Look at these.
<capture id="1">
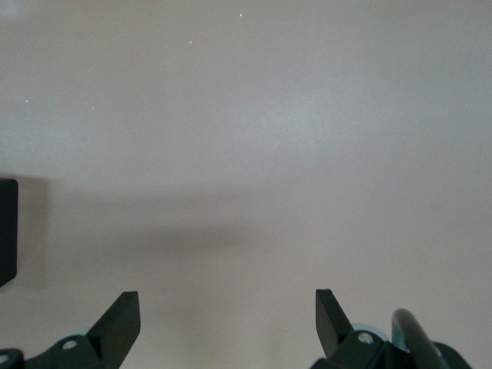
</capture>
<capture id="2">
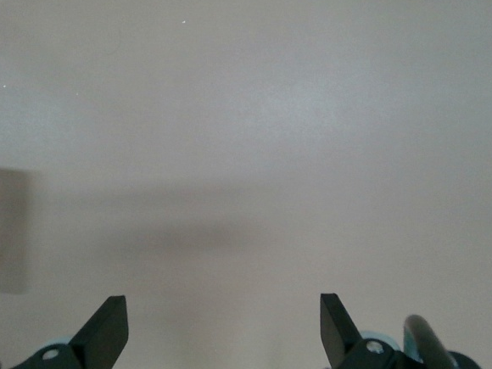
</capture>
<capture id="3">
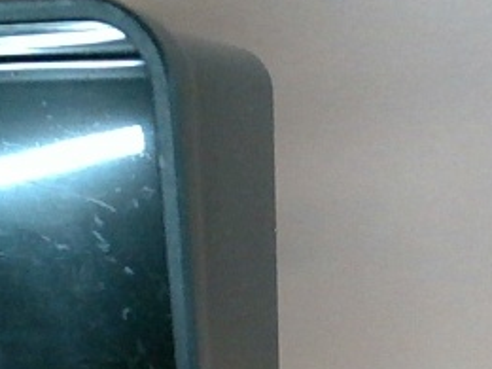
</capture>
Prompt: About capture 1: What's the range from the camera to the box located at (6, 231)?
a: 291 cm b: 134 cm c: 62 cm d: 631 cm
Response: c

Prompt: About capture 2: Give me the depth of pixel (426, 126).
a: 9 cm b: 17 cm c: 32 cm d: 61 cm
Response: d

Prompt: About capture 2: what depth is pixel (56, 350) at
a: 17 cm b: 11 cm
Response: b

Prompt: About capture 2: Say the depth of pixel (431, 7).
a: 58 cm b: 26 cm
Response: a

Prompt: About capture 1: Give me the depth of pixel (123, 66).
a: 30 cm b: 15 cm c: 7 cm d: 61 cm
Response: d

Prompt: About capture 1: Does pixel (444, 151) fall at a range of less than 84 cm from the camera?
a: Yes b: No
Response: a

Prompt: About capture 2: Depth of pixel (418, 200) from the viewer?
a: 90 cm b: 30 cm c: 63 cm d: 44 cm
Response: c

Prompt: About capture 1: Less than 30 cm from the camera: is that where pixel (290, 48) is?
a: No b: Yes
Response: a

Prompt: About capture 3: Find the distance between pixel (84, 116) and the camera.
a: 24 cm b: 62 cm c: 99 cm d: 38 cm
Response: a

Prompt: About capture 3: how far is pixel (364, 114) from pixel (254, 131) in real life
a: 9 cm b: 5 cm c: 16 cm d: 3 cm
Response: c

